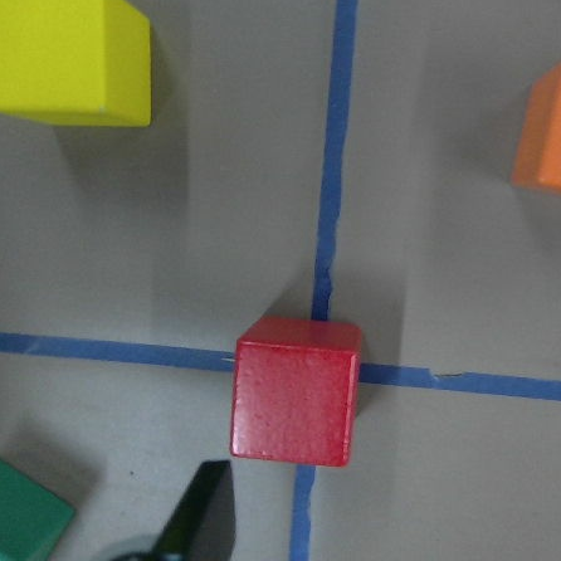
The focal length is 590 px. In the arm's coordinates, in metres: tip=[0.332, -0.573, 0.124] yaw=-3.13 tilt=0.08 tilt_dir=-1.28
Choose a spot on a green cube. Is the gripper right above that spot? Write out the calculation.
Green cube: at (13, 520)
Where the gripper would land: (394, 369)
Offset right in the image ≈ -0.175 m
Offset up in the image ≈ -0.060 m
Image right, in the arm's axes = (cos(yaw), sin(yaw)) = (cos(-3.13), sin(-3.13)) = (-1.000, -0.012)
Image up, in the arm's axes = (-sin(yaw), cos(yaw)) = (0.012, -1.000)
Move = offset right × image right + offset up × image up = -0.175 × (-1.000, -0.012) + (-0.060) × (0.012, -1.000) = (0.174, 0.062) m
Target = tip + move = (0.332, -0.573) + (0.174, 0.062) = (0.506, -0.511) m
Distance to move = √(0.174² + 0.062²) = 0.185 m
Lined up (within 0.02 m)? 0.185 ≥ 0.02, so no
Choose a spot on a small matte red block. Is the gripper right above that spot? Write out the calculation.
Small matte red block: at (294, 381)
Where the gripper would land: (394, 369)
Offset right in the image ≈ -0.041 m
Offset up in the image ≈ 0.007 m, after correcting for the viewing angle (in raw pixels, the point is below the landing spot)
Image right, in the arm's axes = (cos(yaw), sin(yaw)) = (cos(-3.13), sin(-3.13)) = (-1.000, -0.012)
Image up, in the arm's axes = (-sin(yaw), cos(yaw)) = (0.012, -1.000)
Move = offset right × image right + offset up × image up = -0.041 × (-1.000, -0.012) + 0.007 × (0.012, -1.000) = (0.041, -0.007) m
Target = tip + move = (0.332, -0.573) + (0.041, -0.007) = (0.373, -0.580) m
Distance to move = √(0.041² + (-0.007)²) = 0.042 m
Lined up (within 0.02 m)? 0.042 ≥ 0.02, so no
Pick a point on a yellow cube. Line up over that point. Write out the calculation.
Yellow cube: at (66, 52)
Where the gripper would land: (394, 369)
Offset right in the image ≈ -0.123 m
Offset up in the image ≈ 0.138 m
Image right, in the arm's axes = (cos(yaw), sin(yaw)) = (cos(-3.13), sin(-3.13)) = (-1.000, -0.012)
Image up, in the arm's axes = (-sin(yaw), cos(yaw)) = (0.012, -1.000)
Move = offset right × image right + offset up × image up = -0.123 × (-1.000, -0.012) + 0.138 × (0.012, -1.000) = (0.125, -0.137) m
Target = tip + move = (0.332, -0.573) + (0.125, -0.137) = (0.457, -0.710) m
Distance to move = √(0.125² + (-0.137)²) = 0.185 m
Lined up already (within 0.02 m)? 0.185 ≥ 0.02, so no
